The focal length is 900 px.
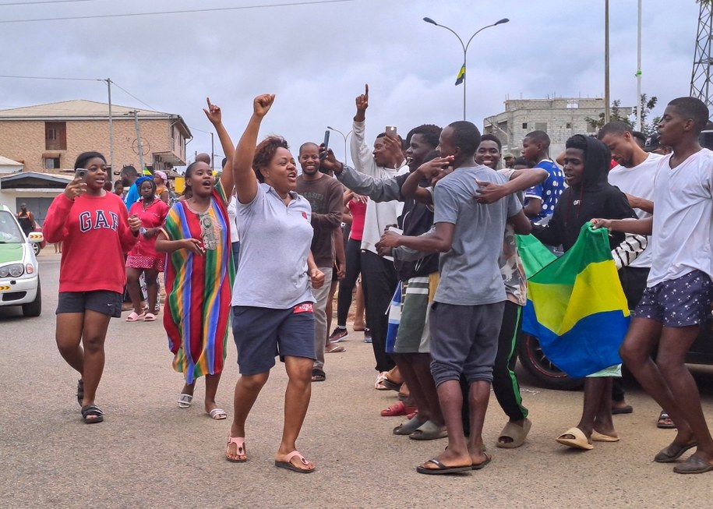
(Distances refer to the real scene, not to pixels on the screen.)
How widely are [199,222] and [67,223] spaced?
3.12 ft

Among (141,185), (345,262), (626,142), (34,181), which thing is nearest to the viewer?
(626,142)

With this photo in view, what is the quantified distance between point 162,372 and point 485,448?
3.96m

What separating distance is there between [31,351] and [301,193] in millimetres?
3916

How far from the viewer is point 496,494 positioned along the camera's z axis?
4613 mm

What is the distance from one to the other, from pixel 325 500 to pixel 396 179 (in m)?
2.26

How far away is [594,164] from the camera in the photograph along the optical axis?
5695mm

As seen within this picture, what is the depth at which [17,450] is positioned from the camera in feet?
18.3

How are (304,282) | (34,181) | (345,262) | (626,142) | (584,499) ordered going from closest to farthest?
(584,499)
(304,282)
(626,142)
(345,262)
(34,181)

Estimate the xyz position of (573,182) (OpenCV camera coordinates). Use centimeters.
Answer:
(140, -47, 579)

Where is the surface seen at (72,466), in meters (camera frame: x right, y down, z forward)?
(-1.66, 1.24, 5.22)

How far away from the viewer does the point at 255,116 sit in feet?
16.1

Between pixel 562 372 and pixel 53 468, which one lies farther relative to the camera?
pixel 562 372

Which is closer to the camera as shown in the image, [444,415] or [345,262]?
[444,415]

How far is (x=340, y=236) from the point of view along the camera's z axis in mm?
8789

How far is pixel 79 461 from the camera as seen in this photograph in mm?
5344

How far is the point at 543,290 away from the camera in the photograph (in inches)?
234

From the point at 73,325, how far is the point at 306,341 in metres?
2.17

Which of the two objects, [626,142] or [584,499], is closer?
[584,499]

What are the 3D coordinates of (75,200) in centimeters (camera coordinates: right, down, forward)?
(-209, -40, 669)

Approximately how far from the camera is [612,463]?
17.0ft

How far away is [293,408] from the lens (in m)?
5.12

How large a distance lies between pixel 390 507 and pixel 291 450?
0.93m
